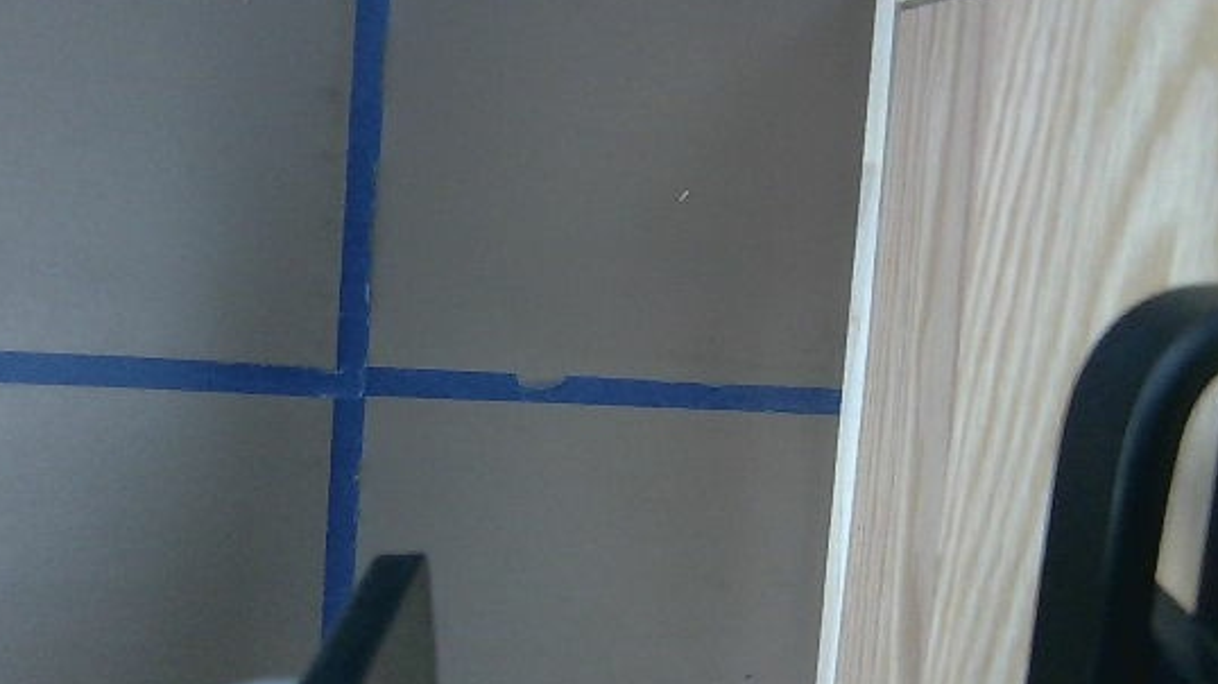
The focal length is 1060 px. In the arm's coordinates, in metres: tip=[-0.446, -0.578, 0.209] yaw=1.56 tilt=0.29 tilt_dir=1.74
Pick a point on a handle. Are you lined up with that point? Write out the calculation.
Handle: pixel (1105, 558)
Going straight down, the gripper lands at: (550, 354)
Gap right in the image ≈ 0.031 m
Gap up in the image ≈ 0.015 m (as if seen from straight overhead; perspective puts the point's pixel below the landing spot)
Image right, in the arm's axes = (cos(yaw), sin(yaw)) = (cos(1.56), sin(1.56)) = (0.011, 1.000)
Image up, in the arm's axes = (-sin(yaw), cos(yaw)) = (-1.000, 0.011)
Move = gap right · image right + gap up · image up = 0.031 · (0.011, 1.000) + 0.015 · (-1.000, 0.011) = (-0.015, 0.031) m
Goal = tip + move = (-0.446, -0.578) + (-0.015, 0.031) = (-0.461, -0.547) m
Length of the move = √((-0.015)² + 0.031²) = 0.034 m
Lined up (within 0.02 m)? 0.034 ≥ 0.02, so no
